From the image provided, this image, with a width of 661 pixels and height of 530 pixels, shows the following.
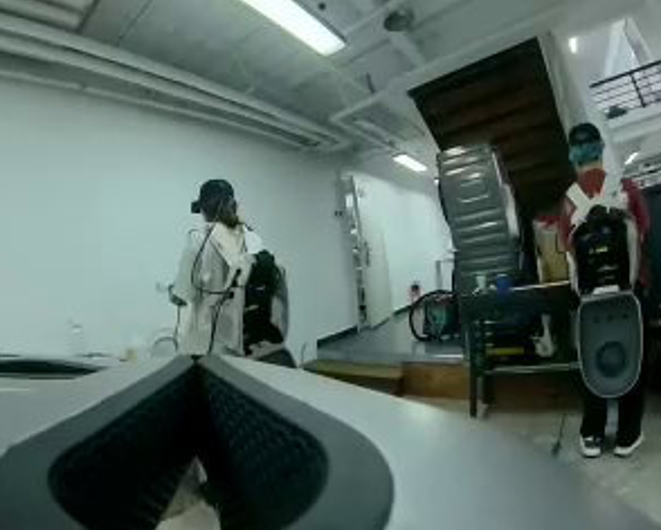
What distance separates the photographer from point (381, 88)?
10.587 feet

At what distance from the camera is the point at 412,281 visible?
239.11 inches

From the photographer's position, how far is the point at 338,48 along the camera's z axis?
200.0 centimetres

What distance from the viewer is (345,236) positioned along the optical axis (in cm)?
448.3

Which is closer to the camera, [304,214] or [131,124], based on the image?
[131,124]

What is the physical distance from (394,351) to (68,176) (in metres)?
3.253

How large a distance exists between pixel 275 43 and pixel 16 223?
7.493 feet

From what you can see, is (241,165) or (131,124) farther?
(241,165)

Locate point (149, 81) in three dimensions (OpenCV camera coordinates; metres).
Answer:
(-1.165, -1.236, 1.826)

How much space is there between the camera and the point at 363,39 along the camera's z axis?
8.075 feet

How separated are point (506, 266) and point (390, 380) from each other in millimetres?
1279

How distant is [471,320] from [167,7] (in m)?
2.820

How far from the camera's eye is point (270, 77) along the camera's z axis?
2722mm

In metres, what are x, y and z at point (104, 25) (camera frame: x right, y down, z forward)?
(-1.402, -1.585, 1.518)

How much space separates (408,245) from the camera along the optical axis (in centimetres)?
608.7

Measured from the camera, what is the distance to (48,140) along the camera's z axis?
1.519m

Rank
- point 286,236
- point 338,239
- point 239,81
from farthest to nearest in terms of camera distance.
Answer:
point 338,239 > point 286,236 > point 239,81

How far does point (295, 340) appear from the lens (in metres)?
3.469

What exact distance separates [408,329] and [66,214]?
12.854ft

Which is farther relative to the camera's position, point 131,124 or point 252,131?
point 252,131

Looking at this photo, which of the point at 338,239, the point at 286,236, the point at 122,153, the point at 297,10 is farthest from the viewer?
the point at 338,239

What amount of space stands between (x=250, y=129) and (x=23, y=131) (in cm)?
200.6

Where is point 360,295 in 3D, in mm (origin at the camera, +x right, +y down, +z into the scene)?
(389, 388, 4601)
